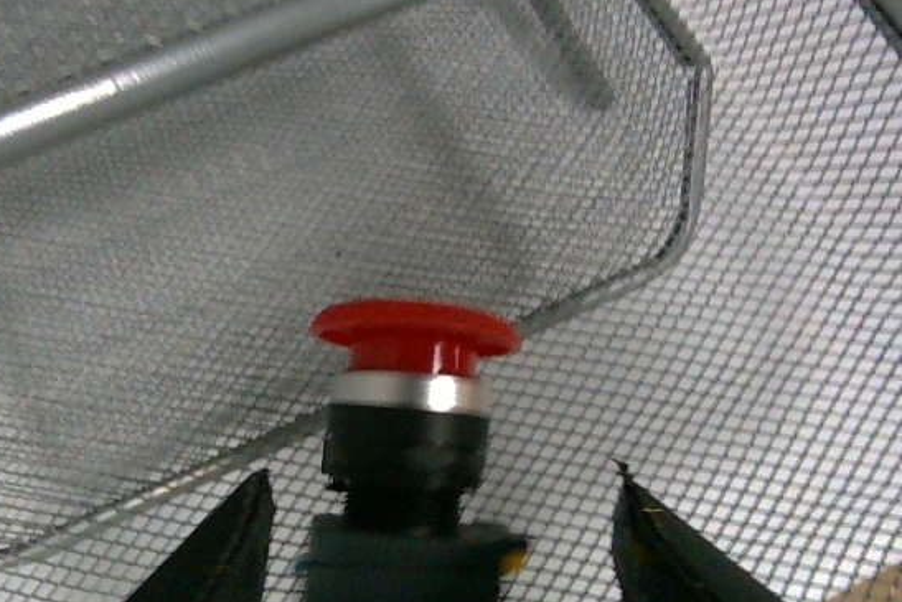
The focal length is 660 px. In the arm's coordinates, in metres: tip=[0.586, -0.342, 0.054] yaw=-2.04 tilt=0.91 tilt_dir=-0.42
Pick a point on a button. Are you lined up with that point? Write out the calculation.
Button: at (413, 427)
Going straight down, the gripper lands at: (429, 486)
Offset right in the picture ≈ -0.003 m
Offset up in the picture ≈ 0.010 m
Picture right, in the arm's axes = (cos(yaw), sin(yaw)) = (cos(-2.04), sin(-2.04)) = (-0.452, -0.892)
Picture up, in the arm's axes = (-sin(yaw), cos(yaw)) = (0.892, -0.452)
Move = offset right · picture right + offset up · picture up = -0.003 · (-0.452, -0.892) + 0.010 · (0.892, -0.452) = (0.010, -0.002) m
New position = tip + move = (0.586, -0.342) + (0.010, -0.002) = (0.596, -0.344) m
Distance to move = √(0.010² + (-0.002)²) = 0.010 m
Lined up (within 0.02 m)? 0.010 < 0.02, so yes
